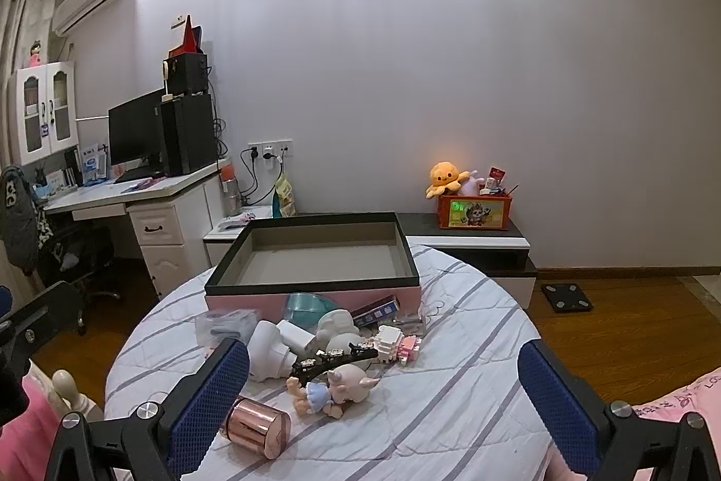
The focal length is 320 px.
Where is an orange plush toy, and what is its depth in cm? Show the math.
Position in the image: (444, 175)
Endpoints: (430, 181), (468, 171)
Size in the image = √((468 - 430)² + (181 - 171)²) = 39 px
Real size ≈ 17.6 cm
Depth = focal length × real size / size in the image = 320 × 17.6 / 39 = 144.4 cm
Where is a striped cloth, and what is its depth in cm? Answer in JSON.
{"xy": [429, 473], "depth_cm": 21.5}
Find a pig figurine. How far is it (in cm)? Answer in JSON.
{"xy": [349, 384], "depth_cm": 27.6}
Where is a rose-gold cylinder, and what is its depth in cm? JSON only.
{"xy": [256, 426], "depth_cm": 22.0}
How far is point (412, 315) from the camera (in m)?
0.392
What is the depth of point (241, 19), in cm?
120.5
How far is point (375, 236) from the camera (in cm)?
59.9
